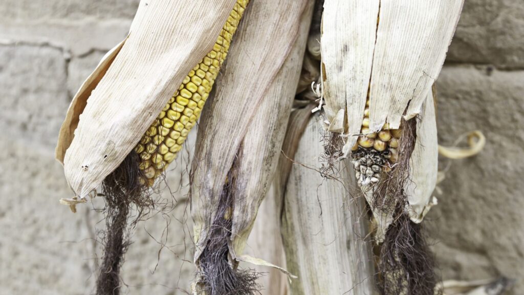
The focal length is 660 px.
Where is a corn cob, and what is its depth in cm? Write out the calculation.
Location: (374, 150)
Edges: (368, 96), (368, 184)
Size in pixels = 184 - 96 = 88 px
Real size ≈ 5.9 cm
Distance = focal length × real size / size in pixels = 660 × 5.9 / 88 = 44.3 cm
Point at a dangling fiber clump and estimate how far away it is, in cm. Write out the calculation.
Location: (117, 218)
Edges: (106, 294), (133, 151)
Size in pixels = √((133 - 106)² + (294 - 151)²) = 146 px
Real size ≈ 11.1 cm
Distance = focal length × real size / size in pixels = 660 × 11.1 / 146 = 50.2 cm
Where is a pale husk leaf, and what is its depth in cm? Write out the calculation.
Location: (323, 225)
Edges: (298, 127), (339, 292)
Size in pixels = √((339 - 298)² + (292 - 127)²) = 170 px
Real size ≈ 14.0 cm
Distance = focal length × real size / size in pixels = 660 × 14.0 / 170 = 54.4 cm
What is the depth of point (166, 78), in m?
0.459
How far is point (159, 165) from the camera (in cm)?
48.6
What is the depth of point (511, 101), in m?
0.644
